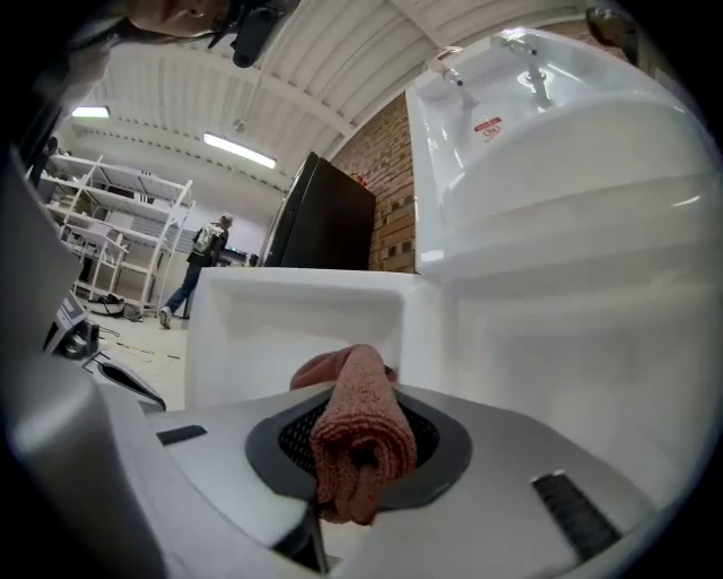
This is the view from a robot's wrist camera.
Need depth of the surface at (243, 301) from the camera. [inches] Approximately 7.8 inches.
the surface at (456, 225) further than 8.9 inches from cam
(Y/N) N.
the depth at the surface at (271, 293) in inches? Approximately 7.0 inches.
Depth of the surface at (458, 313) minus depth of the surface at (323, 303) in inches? Approximately -1.9 inches.
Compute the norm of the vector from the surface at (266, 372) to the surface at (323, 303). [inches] Approximately 4.3 inches.
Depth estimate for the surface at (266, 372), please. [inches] Approximately 6.8 inches.
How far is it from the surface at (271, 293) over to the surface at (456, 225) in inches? Approximately 7.4 inches.
